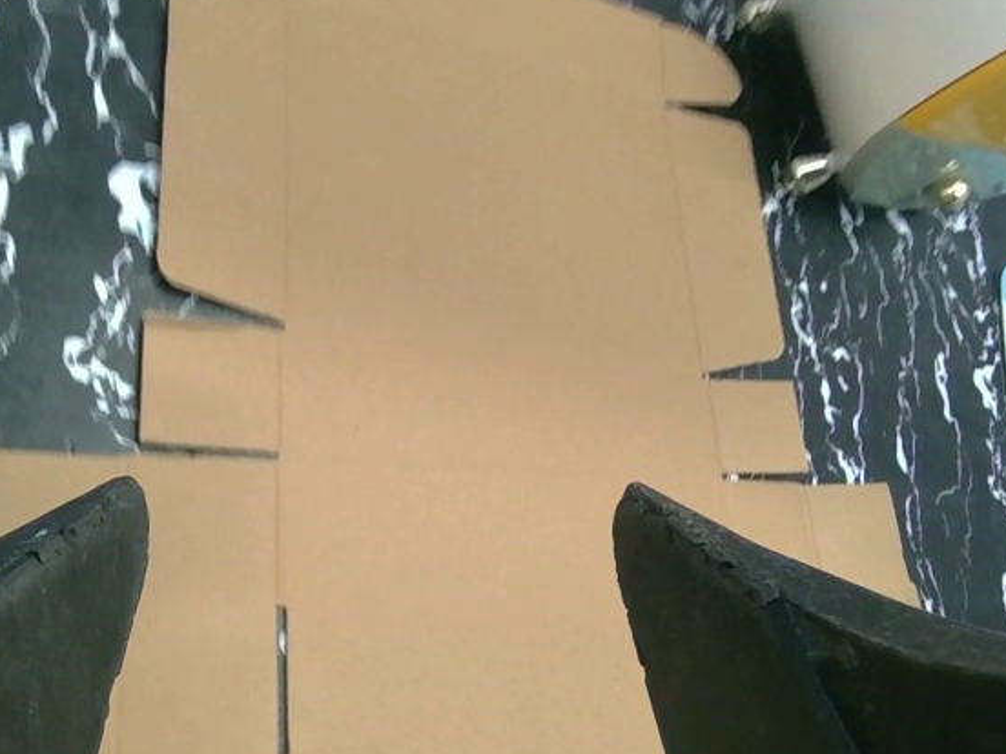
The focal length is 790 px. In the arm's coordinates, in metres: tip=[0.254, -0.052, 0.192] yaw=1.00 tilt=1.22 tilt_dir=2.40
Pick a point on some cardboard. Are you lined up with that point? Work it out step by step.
Cardboard: pixel (509, 268)
Going straight down, the gripper lands at: (180, 571)
Error right in the picture ≈ 0.156 m
Error up in the picture ≈ 0.162 m
Picture right, in the arm's axes = (cos(yaw), sin(yaw)) = (cos(1.00), sin(1.00)) = (0.540, 0.841)
Picture up, in the arm's axes = (-sin(yaw), cos(yaw)) = (-0.841, 0.540)
Move = error right * picture right + error up * picture up = 0.156 * (0.540, 0.841) + 0.162 * (-0.841, 0.540) = (-0.052, 0.219) m
Target = tip + move = (0.254, -0.052) + (-0.052, 0.219) = (0.202, 0.167) m
Distance to move = sqrt((-0.052)^2 + 0.219^2) = 0.225 m
Lined up (within 0.02 m)? 0.225 >= 0.02, so no
